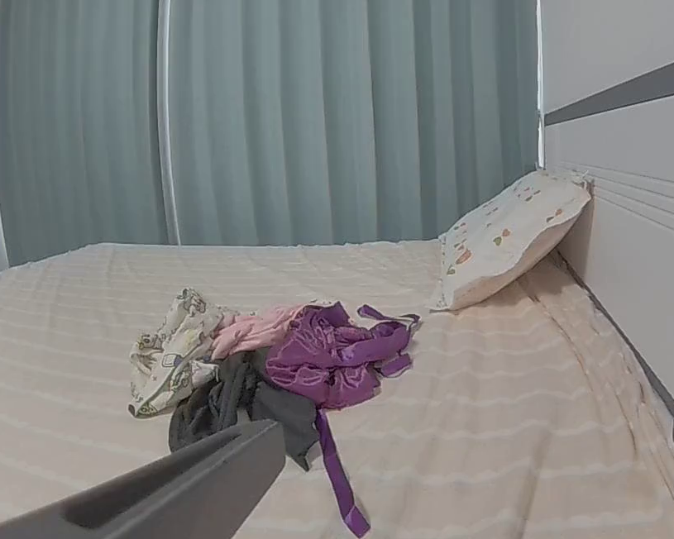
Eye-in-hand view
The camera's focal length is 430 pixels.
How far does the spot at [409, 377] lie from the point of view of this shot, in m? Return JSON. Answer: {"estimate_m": 0.672}
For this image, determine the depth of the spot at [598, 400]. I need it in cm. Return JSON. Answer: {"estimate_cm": 50.5}
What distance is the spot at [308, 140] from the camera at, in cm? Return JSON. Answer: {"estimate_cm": 192.6}
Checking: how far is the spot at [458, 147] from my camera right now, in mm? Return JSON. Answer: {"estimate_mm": 1775}
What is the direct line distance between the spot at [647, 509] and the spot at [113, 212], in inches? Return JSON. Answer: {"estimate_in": 103.3}
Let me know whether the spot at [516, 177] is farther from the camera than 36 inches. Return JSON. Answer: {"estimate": true}
